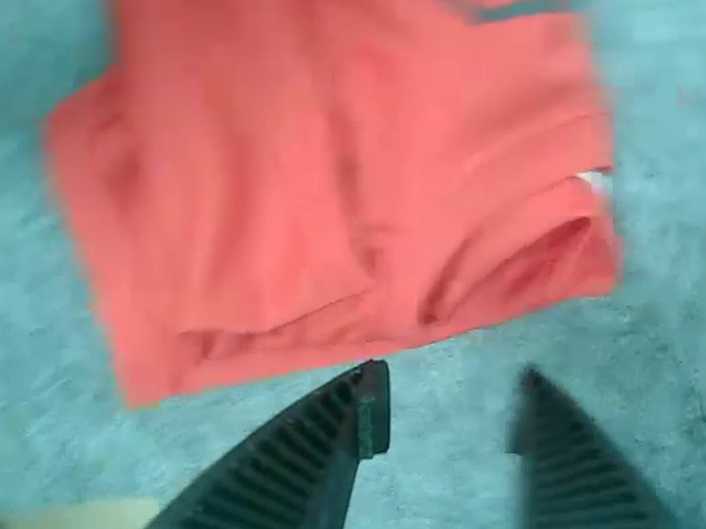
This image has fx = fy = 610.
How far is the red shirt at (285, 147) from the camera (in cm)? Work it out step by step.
True span ~ 18.6 cm
Opposite edges: (58, 194), (598, 83)
Span in pixels = sqrt((598 - 58)**2 + (194 - 83)**2) = 551 px
Depth = focal length * true span / span in pixels = 610 * 18.6 / 551 = 20.6 cm
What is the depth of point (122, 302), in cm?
21.4
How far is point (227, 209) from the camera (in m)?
0.21
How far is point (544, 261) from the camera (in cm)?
22.6
